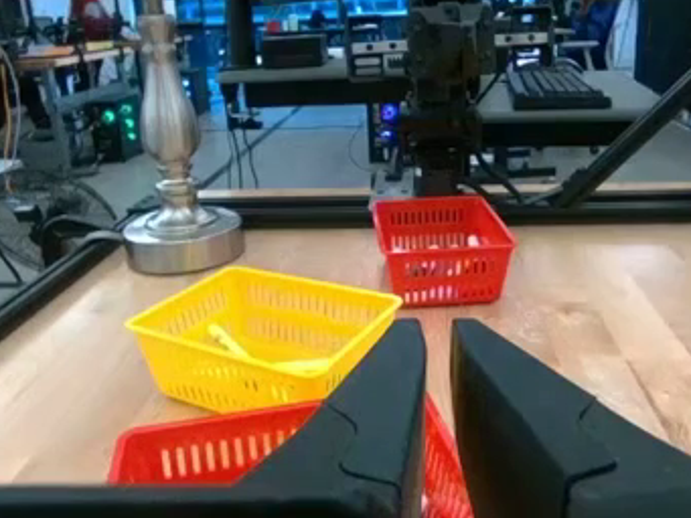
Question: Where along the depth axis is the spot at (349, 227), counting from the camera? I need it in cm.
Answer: approximately 78.0 cm

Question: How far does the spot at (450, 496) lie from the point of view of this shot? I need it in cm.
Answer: approximately 30.6 cm

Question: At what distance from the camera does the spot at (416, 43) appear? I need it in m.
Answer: approximately 0.540 m

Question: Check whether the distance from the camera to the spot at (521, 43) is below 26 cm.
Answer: no

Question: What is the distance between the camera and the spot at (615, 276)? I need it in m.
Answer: approximately 0.605 m

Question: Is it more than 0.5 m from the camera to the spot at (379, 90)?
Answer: yes

